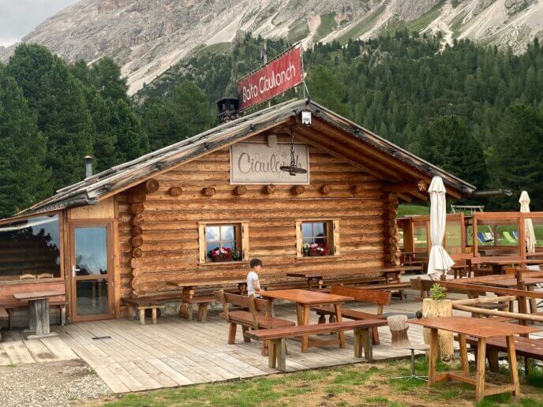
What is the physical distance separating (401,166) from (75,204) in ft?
23.4

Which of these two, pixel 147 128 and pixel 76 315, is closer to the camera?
pixel 76 315

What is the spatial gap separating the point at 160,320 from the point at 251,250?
256 cm

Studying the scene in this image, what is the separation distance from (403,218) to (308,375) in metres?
12.3

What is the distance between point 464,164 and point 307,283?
152ft

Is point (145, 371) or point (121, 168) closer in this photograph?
point (145, 371)

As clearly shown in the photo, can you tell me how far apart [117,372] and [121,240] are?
551cm

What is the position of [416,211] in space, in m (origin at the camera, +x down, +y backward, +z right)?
(0.67, -53.30, 11.67)

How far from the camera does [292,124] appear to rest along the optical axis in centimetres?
1494

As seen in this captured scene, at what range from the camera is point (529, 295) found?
346 inches

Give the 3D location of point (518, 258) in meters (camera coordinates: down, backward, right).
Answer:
(1.38, -16.35, 6.21)

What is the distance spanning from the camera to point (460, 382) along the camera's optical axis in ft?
25.4

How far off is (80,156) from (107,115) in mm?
7661

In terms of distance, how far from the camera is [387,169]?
52.0 feet

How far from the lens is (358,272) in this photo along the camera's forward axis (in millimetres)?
15802

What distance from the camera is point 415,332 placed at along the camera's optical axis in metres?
11.4

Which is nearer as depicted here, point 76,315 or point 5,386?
point 5,386

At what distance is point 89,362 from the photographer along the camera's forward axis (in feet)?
31.4

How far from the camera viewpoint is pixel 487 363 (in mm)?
8632

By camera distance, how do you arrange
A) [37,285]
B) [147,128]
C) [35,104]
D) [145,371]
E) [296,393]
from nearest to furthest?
[296,393] → [145,371] → [37,285] → [35,104] → [147,128]

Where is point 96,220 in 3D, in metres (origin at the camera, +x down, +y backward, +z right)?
(0.34, -13.79, -3.46)

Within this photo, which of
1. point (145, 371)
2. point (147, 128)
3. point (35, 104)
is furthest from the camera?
point (147, 128)

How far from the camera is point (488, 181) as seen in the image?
58.2m
